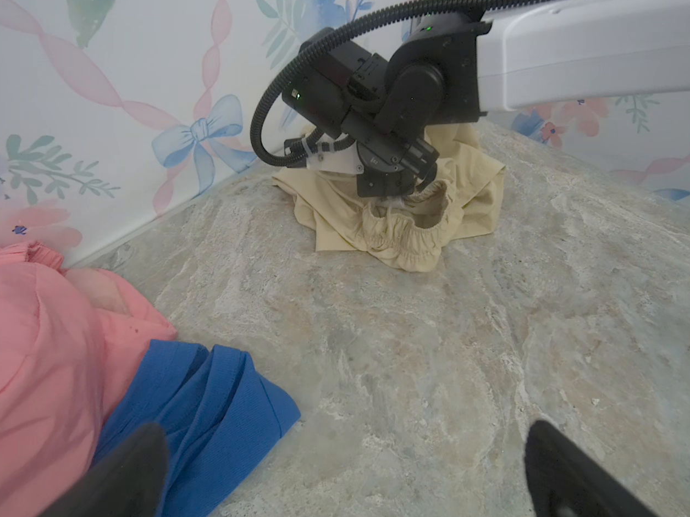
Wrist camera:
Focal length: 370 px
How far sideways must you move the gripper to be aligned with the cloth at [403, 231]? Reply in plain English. Centering the tool tip on the cloth at [403, 231] calls for a sideways translation of 3.2 inches right.
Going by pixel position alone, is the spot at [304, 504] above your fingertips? No.
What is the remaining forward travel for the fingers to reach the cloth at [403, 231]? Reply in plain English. Ignoring sideways offset, the cloth at [403, 231] is ahead of the fingertips along the tool axis by 14.7 inches.
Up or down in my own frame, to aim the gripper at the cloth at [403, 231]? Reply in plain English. In gripper coordinates, the vertical direction toward the cloth at [403, 231] is down.
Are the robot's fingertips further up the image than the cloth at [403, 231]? No.
